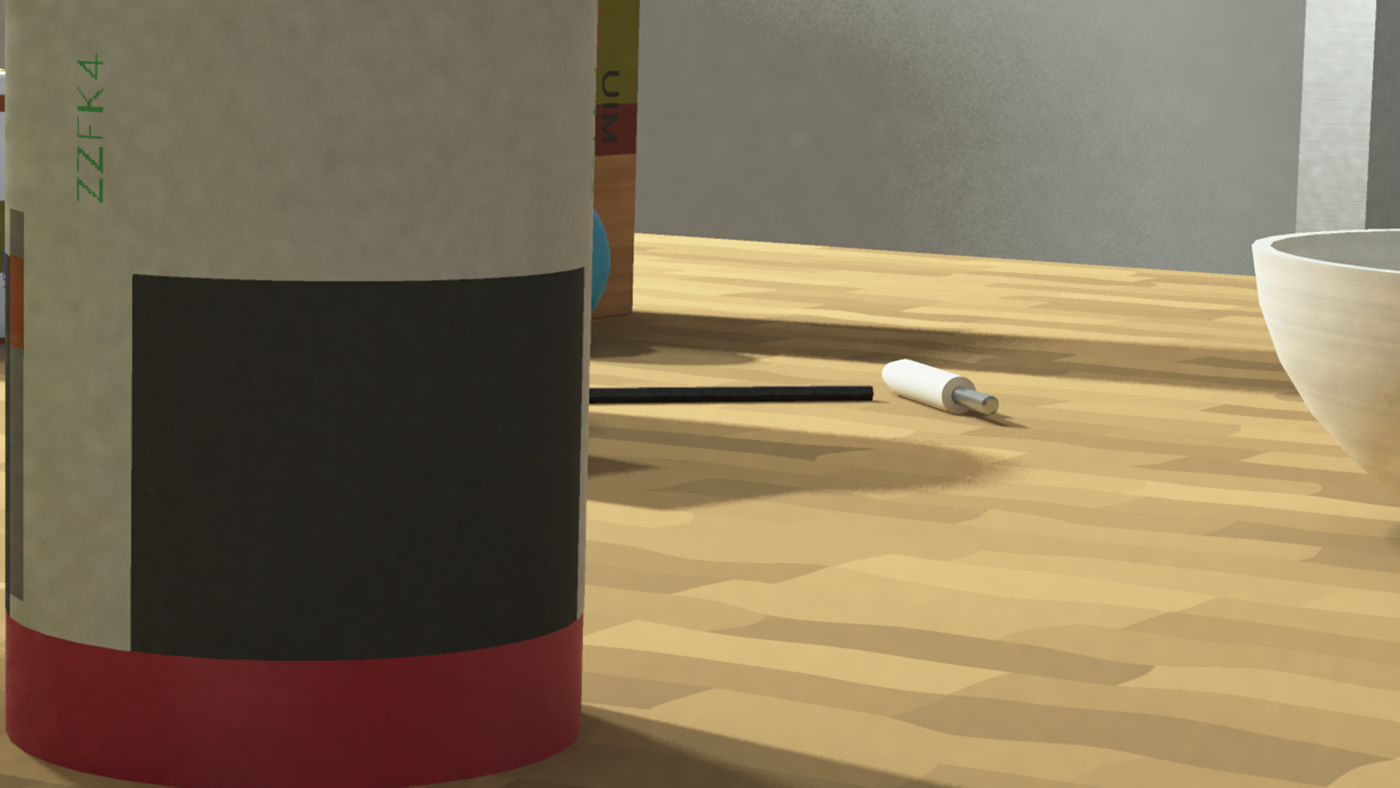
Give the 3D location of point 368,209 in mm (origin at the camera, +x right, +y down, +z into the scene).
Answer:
(-37, -20, 369)

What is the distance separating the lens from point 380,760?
37.8 cm

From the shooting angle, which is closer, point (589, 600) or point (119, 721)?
point (119, 721)

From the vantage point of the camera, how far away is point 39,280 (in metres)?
0.38

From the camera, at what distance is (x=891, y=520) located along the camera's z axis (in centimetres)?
58.0

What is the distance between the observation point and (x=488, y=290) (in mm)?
378

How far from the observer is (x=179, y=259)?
370 mm

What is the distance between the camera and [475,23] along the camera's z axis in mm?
373

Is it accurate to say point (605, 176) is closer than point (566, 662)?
No

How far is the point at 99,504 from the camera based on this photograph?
1.238 ft

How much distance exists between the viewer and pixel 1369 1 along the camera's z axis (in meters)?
3.00

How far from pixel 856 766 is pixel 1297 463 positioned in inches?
11.37

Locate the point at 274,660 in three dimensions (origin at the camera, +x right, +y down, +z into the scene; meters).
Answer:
(-0.047, 0.030, 0.374)

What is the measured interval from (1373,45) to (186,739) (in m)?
2.73

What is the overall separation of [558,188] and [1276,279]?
20.7cm

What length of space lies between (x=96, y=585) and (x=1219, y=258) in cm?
308.3

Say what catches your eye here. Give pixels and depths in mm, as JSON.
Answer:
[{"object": "plug", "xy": [937, 388], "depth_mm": 729}]
